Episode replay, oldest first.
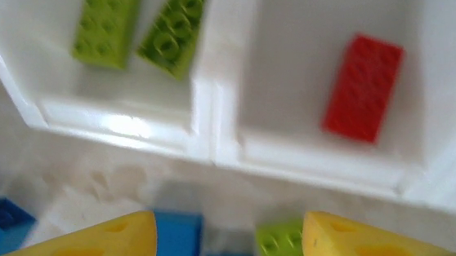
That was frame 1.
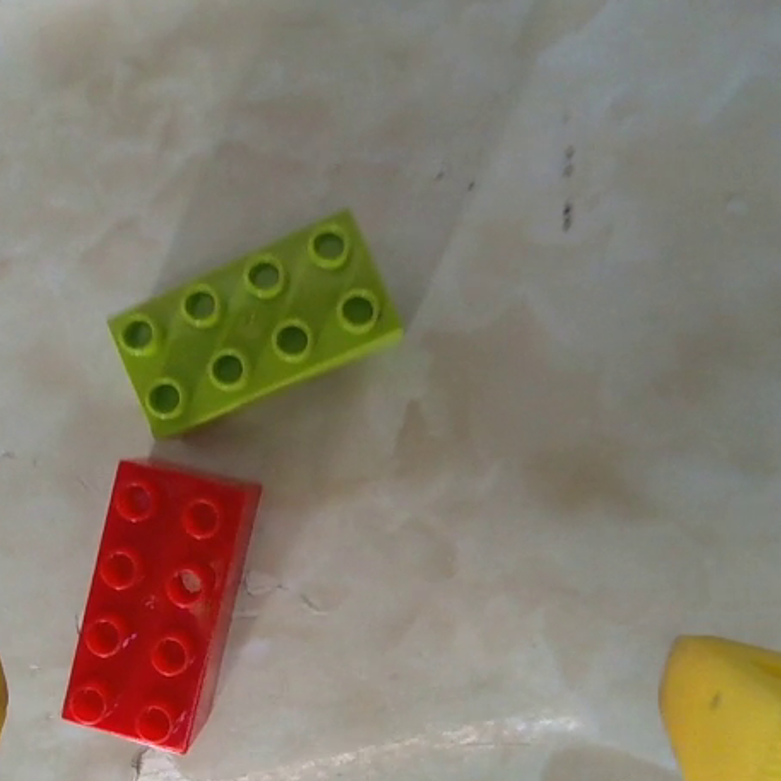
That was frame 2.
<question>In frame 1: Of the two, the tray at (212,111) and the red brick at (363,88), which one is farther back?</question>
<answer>The red brick.</answer>
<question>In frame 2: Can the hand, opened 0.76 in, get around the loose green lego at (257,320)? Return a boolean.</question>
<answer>False</answer>
